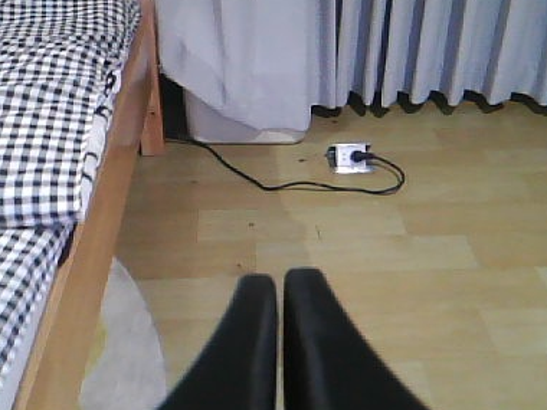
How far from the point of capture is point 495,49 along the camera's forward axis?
2083 millimetres

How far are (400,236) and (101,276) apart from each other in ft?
2.561

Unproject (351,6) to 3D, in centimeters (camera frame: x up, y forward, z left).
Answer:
(55.3, 195.2, -21.9)

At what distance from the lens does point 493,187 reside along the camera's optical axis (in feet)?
6.082

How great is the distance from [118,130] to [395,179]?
33.56 inches

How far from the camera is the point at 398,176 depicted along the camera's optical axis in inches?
74.73

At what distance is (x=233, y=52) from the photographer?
1.820 meters

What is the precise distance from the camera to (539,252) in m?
1.642

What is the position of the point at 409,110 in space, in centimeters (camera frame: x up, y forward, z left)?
(29.6, 221.4, -42.6)

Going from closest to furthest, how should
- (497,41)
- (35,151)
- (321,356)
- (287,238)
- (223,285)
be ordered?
(321,356), (35,151), (223,285), (287,238), (497,41)

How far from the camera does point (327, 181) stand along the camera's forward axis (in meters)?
1.876

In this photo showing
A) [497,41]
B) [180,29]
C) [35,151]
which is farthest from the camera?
[497,41]

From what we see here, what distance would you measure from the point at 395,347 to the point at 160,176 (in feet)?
2.631

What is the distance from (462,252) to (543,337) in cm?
27.5

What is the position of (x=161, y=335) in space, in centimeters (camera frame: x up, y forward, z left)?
(-25.2, 141.5, 21.5)

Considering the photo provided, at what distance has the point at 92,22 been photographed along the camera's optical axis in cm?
137.8

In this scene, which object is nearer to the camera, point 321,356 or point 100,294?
point 321,356

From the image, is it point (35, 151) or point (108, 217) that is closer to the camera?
point (35, 151)

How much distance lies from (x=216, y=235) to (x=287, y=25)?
585mm

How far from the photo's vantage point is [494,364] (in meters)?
1.367

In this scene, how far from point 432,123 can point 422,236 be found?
1.903ft

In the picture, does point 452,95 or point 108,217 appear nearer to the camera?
point 108,217

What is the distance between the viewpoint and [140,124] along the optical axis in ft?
5.272
